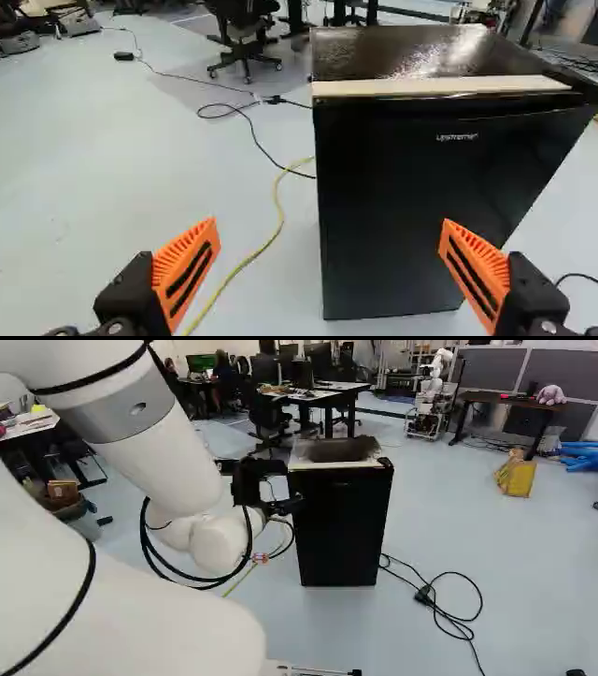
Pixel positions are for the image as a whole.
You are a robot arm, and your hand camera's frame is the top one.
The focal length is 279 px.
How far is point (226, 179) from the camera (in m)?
1.43
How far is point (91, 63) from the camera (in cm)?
276.0
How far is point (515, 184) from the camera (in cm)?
54.0
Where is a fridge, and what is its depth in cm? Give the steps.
Location: (424, 189)
Edge pixels: (318, 175), (562, 162)
Span in pixels = sqrt((562 - 318)^2 + (175 - 162)^2) = 244 px
Actual span: about 45.2 cm
Distance from the camera = focal length * actual span / span in pixels = 279 * 45.2 / 244 = 51.7 cm
